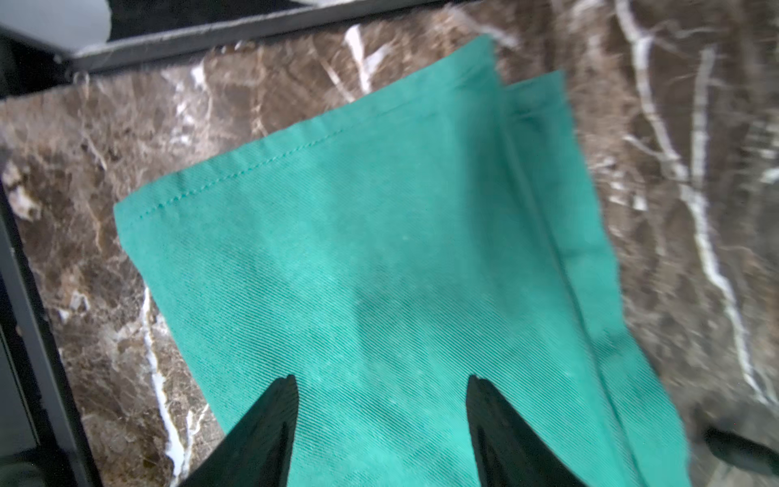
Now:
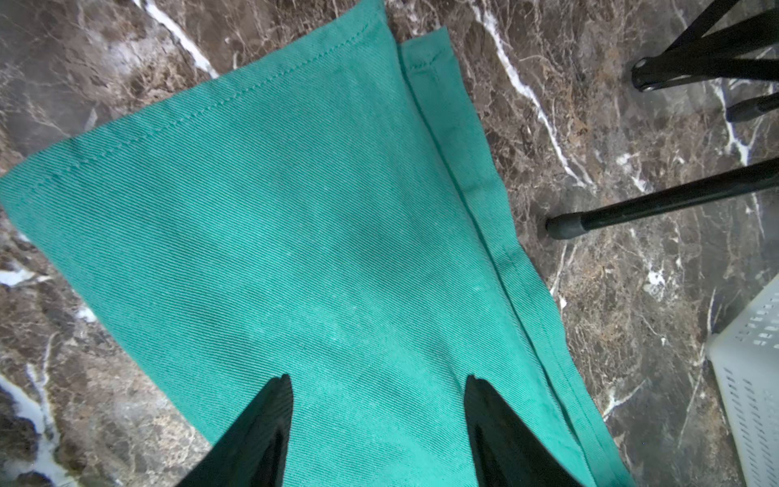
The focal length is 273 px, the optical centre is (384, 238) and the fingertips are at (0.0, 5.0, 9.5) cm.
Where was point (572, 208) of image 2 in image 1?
[744, 425]
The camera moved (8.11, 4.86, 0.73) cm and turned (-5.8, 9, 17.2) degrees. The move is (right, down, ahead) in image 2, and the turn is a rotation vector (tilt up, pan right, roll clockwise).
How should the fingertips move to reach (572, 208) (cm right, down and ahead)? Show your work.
Match in image 1: (744, 425)
Lens distortion: small
Without the rotation = (744, 425) rotated by (5.8, -9, -17.2) degrees = (662, 277)
Disparity in x = 662 - 572 = 90 px
Pixels from centre = 662 - 384 = 278 px
Depth = (focal length · move right - pixels from centre · move ahead) / disparity = (273 · 8.11 - 278 · 0.73) / 90 = (2214.03 - 202.94) / 90 = 2011.09 / 90 = 22.3 cm
Right of the camera ≈ 15.4 cm
Down from the camera ≈ -2.3 cm
Offset = (right, down, depth) - fingertips = (15.4, -2.3, 22.3) - (0.0, 5.0, 9.5) = (15.4, -7.3, 12.8) cm
Between the fingers? no
